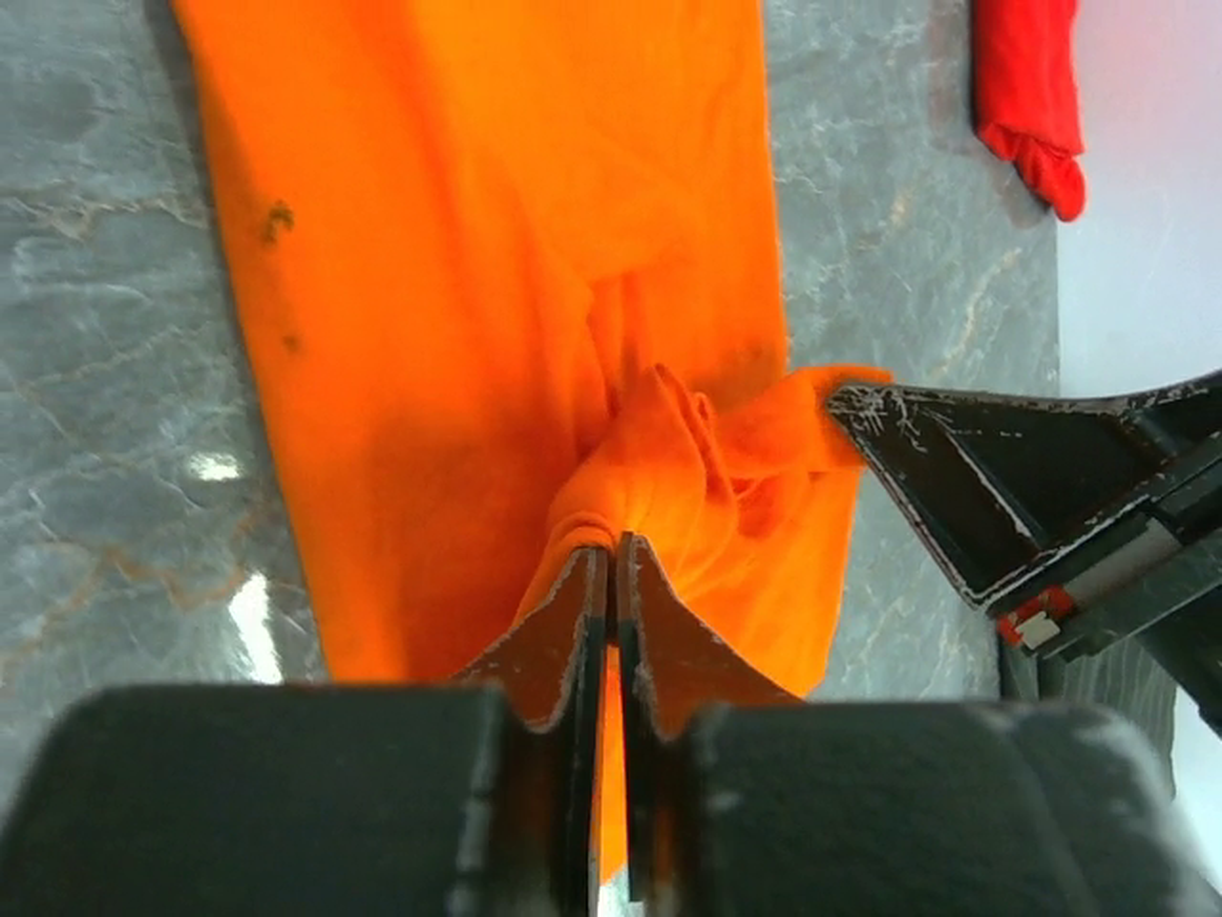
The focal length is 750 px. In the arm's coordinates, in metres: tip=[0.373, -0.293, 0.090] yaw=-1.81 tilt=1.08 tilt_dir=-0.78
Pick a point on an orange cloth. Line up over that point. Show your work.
Orange cloth: pixel (499, 214)
Spot straight below the gripper: (445, 531)
Error right in the image ≈ 0.010 m
Error up in the image ≈ 0.082 m
Image right, in the arm's axes = (cos(yaw), sin(yaw)) = (cos(-1.81), sin(-1.81)) = (-0.237, -0.972)
Image up, in the arm's axes = (-sin(yaw), cos(yaw)) = (0.972, -0.237)
Move = error right × image right + error up × image up = 0.010 × (-0.237, -0.972) + 0.082 × (0.972, -0.237) = (0.077, -0.029) m
Goal = tip + move = (0.373, -0.293) + (0.077, -0.029) = (0.450, -0.322) m
Distance to move = √(0.077² + (-0.029)²) = 0.082 m
Lined up before moving (within 0.02 m)? 0.082 ≥ 0.02, so no
